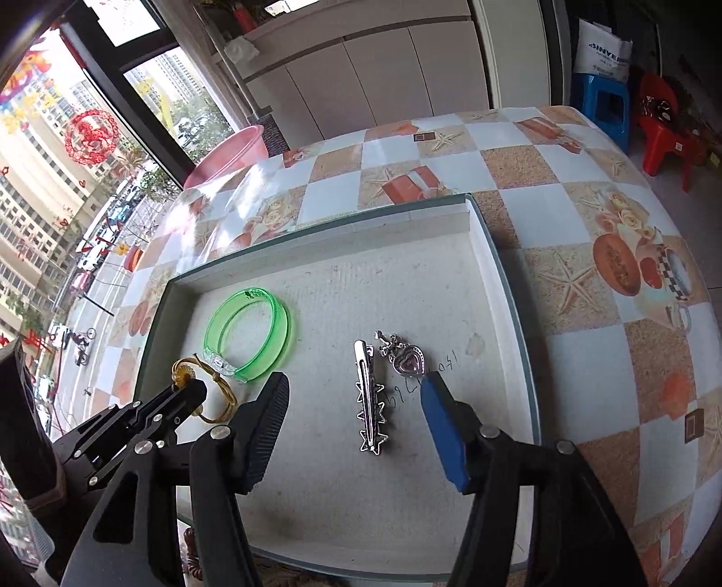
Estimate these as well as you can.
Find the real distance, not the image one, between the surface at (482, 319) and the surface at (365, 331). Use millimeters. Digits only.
73
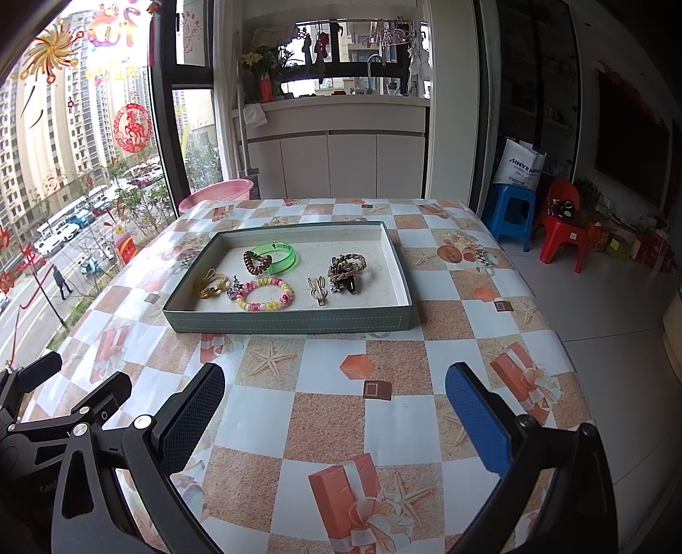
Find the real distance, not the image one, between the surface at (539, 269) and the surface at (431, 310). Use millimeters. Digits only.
1589
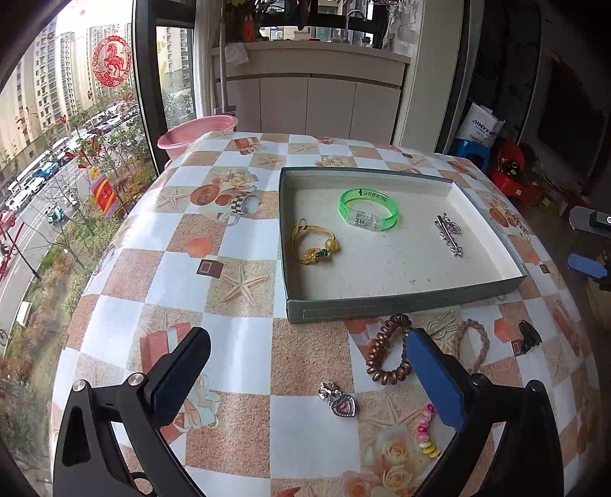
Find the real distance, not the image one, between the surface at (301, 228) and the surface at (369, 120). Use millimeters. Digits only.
1411
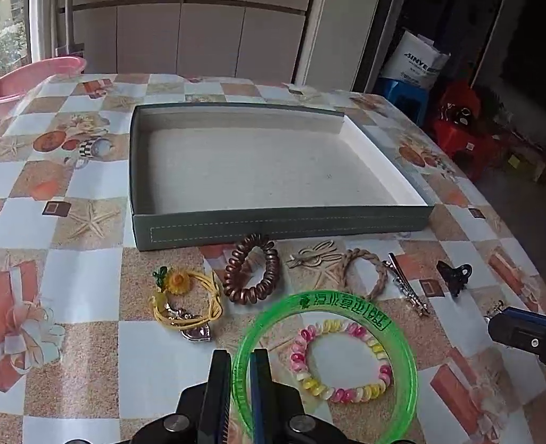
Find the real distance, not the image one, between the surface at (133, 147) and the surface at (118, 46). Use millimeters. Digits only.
1356
